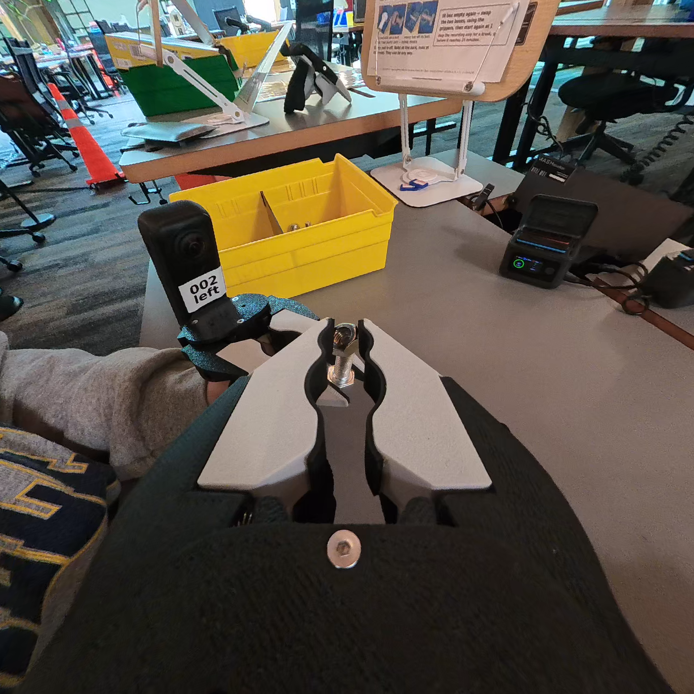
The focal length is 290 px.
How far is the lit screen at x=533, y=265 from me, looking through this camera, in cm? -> 37.3 centimeters
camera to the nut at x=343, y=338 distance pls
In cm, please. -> 15.3 centimeters
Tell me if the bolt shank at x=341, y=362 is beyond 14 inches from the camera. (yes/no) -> no
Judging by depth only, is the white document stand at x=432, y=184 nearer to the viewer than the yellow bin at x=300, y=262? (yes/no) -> no
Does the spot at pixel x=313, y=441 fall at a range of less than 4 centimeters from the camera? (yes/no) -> no
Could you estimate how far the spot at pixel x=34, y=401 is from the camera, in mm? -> 259 millimeters
